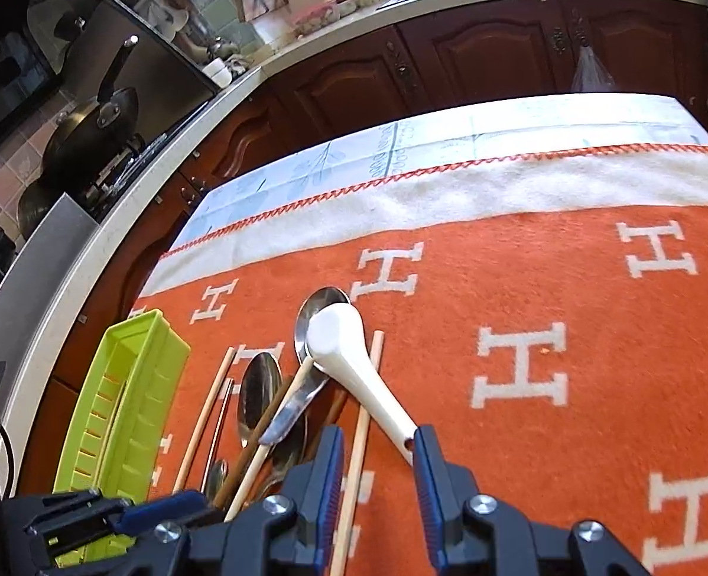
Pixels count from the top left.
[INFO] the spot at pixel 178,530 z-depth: 6.1 centimetres.
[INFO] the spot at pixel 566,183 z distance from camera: 21.5 centimetres.
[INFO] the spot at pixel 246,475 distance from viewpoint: 16.5 centimetres.
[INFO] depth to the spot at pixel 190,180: 60.7 centimetres.
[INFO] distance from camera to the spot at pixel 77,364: 39.0 centimetres.
